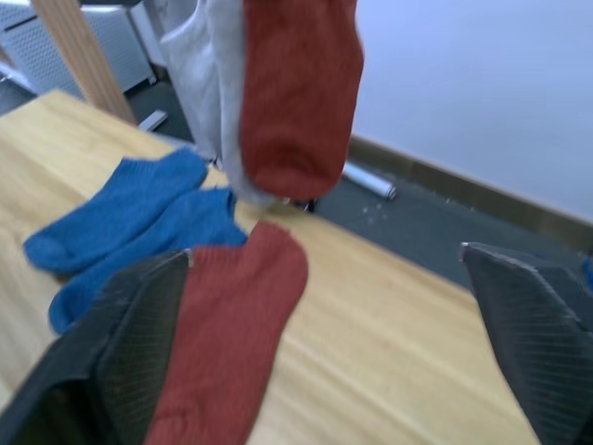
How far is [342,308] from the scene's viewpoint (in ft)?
0.920

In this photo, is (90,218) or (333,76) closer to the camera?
(333,76)

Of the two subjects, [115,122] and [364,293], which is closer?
[364,293]

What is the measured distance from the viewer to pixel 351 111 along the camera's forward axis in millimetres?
282

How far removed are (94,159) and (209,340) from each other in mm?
285

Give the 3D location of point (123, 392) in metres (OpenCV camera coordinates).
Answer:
(-0.029, 0.029, 0.065)

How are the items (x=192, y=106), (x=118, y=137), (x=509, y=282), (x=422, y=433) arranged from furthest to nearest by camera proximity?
1. (x=118, y=137)
2. (x=192, y=106)
3. (x=422, y=433)
4. (x=509, y=282)

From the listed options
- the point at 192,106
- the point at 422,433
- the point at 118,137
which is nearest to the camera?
the point at 422,433

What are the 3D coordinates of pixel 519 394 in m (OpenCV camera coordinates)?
(0.046, 0.035, 0.079)

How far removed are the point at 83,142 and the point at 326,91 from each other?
340 millimetres

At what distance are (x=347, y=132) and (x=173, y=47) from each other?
5.69 inches

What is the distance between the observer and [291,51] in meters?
0.247

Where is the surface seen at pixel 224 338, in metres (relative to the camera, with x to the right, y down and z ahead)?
(-0.050, 0.080, 0.264)

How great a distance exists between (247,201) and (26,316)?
0.650 ft

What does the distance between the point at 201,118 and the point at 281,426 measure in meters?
0.231

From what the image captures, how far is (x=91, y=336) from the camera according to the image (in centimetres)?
6.2

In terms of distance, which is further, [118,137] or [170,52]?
[118,137]

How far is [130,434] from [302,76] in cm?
23.5

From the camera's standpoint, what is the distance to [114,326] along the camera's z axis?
2.52 inches

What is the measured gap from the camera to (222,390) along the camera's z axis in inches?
9.56

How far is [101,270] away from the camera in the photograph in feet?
0.972

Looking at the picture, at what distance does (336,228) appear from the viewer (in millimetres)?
328

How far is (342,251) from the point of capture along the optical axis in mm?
313
